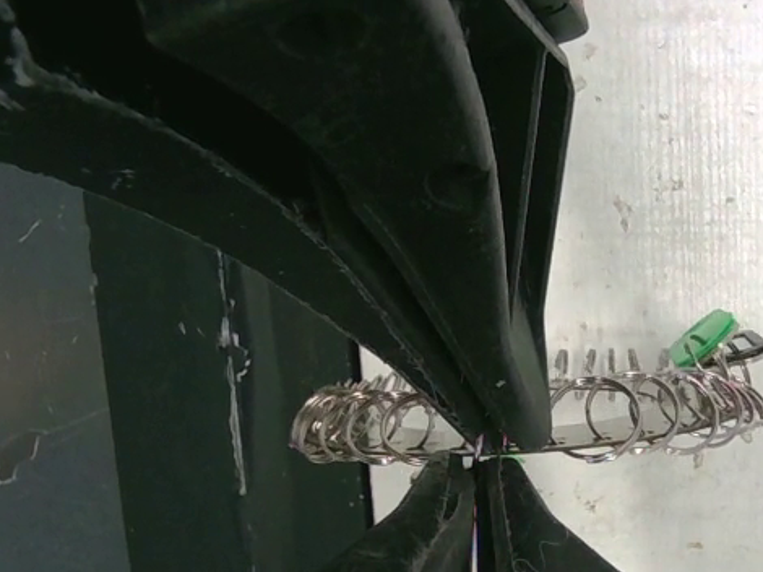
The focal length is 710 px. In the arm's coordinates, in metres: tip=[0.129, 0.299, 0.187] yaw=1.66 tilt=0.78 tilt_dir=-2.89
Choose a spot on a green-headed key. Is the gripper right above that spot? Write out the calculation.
Green-headed key: pixel (702, 337)
Spot straight below the gripper: (542, 376)
Error right in the picture ≈ 0.071 m
Error up in the picture ≈ 0.019 m
Picture right, in the arm's axes = (cos(yaw), sin(yaw)) = (cos(1.66), sin(1.66)) = (-0.089, 0.996)
Picture up, in the arm's axes = (-sin(yaw), cos(yaw)) = (-0.996, -0.089)
Move = error right × picture right + error up × picture up = 0.071 × (-0.089, 0.996) + 0.019 × (-0.996, -0.089) = (-0.025, 0.069) m
Goal = tip + move = (0.129, 0.299) + (-0.025, 0.069) = (0.104, 0.368) m
Length of the move = √((-0.025)² + 0.069²) = 0.073 m
Lined up (within 0.02 m)? 0.073 ≥ 0.02, so no
